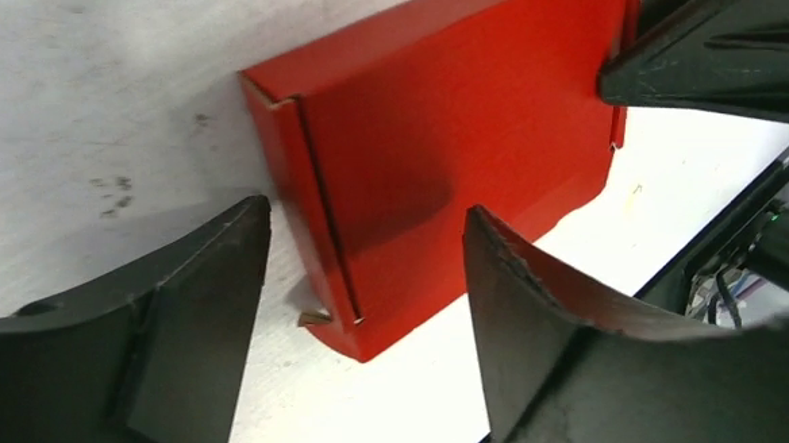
Relative to the jaws, the side-to-side position of the red box at pixel (453, 101) is 23 millimetres right.
The remaining forward travel before the fingers are even with the red box at pixel (453, 101) is 16 millimetres.
